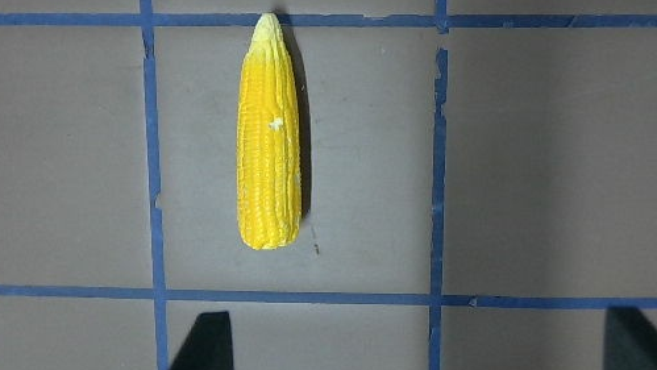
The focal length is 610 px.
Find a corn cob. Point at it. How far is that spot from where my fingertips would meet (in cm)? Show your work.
Where the fingertips would meet: at (412, 323), depth ≈ 16.0 cm
Corn cob: at (266, 123), depth ≈ 47.1 cm
Ahead = object depth - fingertip depth = 47.1 - 16.0 = 31.1 cm
Right of the fingertips ≈ -9.0 cm
Down from the fingertips ≈ -4.2 cm
Distance = √(ahead² + right² + down²) = √(31.1² + (-9.0)² + (-4.2)²) = 32.6 cm
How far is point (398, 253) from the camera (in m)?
0.520
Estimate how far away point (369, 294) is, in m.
0.527
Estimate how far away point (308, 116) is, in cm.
50.4
